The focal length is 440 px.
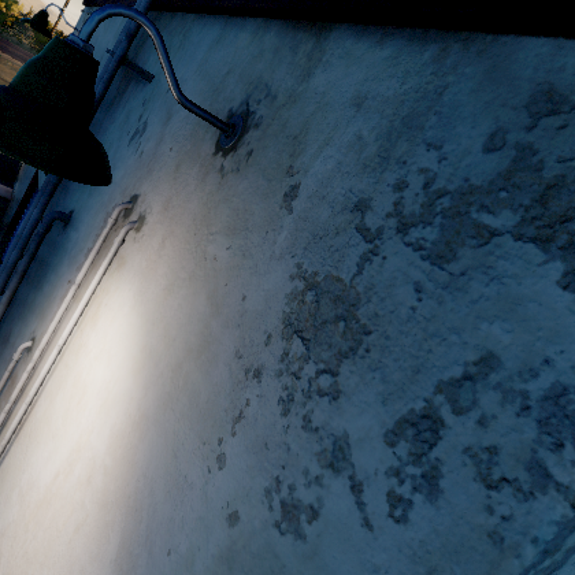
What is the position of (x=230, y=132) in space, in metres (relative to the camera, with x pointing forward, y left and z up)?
(1.33, 0.18, 0.49)

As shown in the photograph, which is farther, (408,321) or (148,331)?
(148,331)

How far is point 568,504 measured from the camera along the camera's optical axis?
535 mm

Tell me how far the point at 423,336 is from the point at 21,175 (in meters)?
5.89

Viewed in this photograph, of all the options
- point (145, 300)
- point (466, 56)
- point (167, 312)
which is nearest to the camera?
point (466, 56)

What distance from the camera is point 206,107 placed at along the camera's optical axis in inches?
61.7

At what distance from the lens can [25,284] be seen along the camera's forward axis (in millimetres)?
2889

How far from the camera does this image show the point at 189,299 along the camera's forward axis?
124cm

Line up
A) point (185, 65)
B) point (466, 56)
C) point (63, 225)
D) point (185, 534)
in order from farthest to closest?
point (63, 225) → point (185, 65) → point (185, 534) → point (466, 56)

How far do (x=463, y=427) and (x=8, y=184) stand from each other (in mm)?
6128

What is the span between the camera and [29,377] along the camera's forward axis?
212 cm

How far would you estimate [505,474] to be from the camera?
58 centimetres

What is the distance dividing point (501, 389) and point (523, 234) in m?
0.21

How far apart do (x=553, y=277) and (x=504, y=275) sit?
59 millimetres

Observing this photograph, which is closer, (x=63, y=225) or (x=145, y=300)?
(x=145, y=300)

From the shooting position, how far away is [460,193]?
28.4 inches

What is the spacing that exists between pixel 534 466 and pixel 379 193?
0.49 m

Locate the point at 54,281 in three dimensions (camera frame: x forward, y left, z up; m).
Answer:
(2.36, 1.31, 0.04)

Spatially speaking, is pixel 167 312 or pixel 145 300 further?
pixel 145 300

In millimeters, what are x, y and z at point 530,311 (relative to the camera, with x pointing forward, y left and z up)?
(607, -311, -26)

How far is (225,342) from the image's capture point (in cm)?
106

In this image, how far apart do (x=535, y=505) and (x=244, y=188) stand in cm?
92

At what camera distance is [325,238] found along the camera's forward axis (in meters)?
0.91
